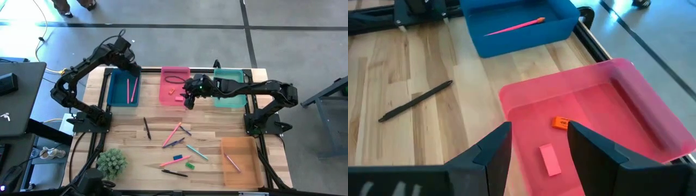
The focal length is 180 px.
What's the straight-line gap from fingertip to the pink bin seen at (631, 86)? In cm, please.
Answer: 33
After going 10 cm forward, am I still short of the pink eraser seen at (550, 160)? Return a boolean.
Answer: true
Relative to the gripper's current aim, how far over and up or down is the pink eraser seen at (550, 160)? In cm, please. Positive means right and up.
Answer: [+3, -14]
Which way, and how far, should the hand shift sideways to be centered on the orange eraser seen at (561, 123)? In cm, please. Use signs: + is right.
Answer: +6
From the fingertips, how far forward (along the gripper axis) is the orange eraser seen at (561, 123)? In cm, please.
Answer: 19
